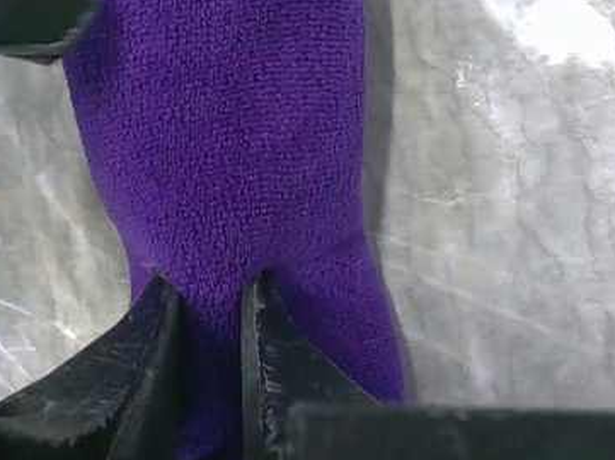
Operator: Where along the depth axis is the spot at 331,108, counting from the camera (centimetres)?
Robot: roughly 13.1cm
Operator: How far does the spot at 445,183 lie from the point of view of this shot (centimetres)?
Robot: roughly 16.1cm
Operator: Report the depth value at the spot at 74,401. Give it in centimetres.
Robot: roughly 7.5cm
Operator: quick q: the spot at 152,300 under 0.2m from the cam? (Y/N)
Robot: Y
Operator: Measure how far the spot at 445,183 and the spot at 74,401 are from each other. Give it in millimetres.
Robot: roughly 108mm
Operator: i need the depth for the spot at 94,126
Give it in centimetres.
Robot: roughly 12.4cm
